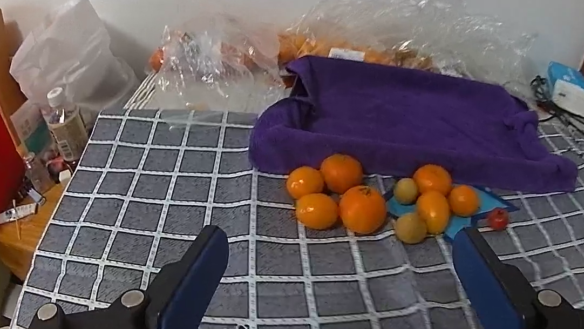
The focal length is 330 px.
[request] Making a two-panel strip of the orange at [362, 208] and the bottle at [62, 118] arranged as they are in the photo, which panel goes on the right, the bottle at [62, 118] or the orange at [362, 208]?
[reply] the orange
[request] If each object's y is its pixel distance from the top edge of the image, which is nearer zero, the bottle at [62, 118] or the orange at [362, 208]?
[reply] the bottle
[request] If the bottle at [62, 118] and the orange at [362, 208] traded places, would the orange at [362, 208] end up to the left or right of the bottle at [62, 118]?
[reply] left
